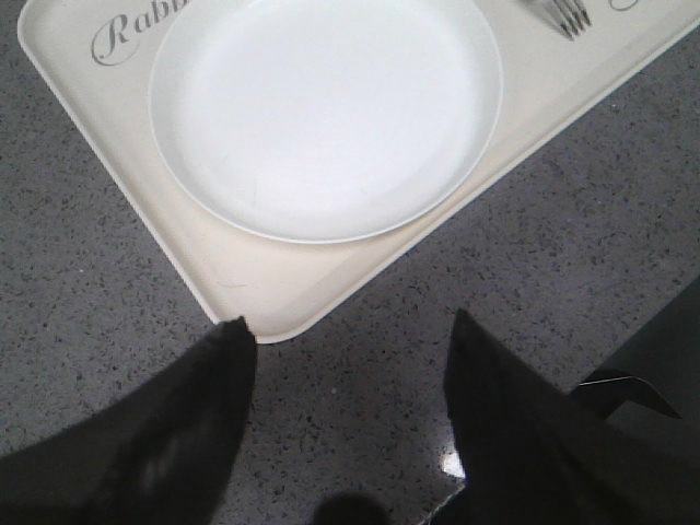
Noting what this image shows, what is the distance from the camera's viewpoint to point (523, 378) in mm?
91

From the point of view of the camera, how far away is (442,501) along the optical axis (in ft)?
0.754

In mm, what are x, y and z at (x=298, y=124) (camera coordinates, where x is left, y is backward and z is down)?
(29, -295, -63)

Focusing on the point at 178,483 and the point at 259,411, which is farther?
the point at 259,411

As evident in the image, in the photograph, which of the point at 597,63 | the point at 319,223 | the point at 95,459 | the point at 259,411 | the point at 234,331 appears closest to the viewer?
the point at 95,459

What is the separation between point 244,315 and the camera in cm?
26.0

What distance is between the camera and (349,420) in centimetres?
24.4

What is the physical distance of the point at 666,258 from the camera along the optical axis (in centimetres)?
25.9

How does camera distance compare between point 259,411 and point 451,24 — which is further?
point 451,24

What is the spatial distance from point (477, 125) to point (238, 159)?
5.04 inches

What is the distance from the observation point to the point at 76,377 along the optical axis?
0.851ft

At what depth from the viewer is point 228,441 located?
0.102 metres

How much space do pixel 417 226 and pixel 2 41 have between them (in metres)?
0.284

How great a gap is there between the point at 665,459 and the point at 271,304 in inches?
8.26

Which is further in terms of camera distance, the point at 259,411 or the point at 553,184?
the point at 553,184

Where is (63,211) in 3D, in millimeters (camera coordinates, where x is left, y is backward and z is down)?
(154, -291, -14)

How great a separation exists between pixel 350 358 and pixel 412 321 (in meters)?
0.035

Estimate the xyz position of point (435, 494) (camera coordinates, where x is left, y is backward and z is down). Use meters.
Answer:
(-0.036, -0.231, 0.110)

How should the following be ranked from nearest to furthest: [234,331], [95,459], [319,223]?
[95,459], [234,331], [319,223]

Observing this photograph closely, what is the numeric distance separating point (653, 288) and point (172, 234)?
0.237 m

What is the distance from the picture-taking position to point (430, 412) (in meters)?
0.242

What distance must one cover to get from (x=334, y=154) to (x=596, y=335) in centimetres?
15.6

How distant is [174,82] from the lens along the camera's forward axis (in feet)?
0.984
